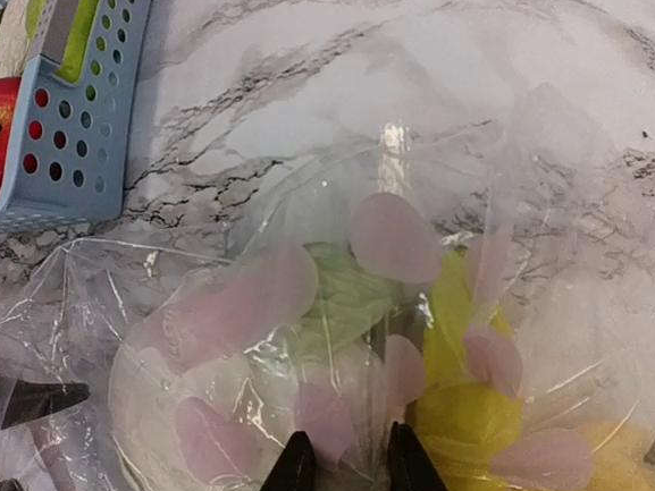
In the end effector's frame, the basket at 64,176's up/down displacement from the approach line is 0.05 m up.
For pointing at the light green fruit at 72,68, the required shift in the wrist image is up.
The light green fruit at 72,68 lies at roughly 0.14 m from the camera.
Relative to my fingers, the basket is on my left.
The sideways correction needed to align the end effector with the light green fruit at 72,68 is 0.13 m left.
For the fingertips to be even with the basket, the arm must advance 0.08 m.
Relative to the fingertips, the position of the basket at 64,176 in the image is higher.
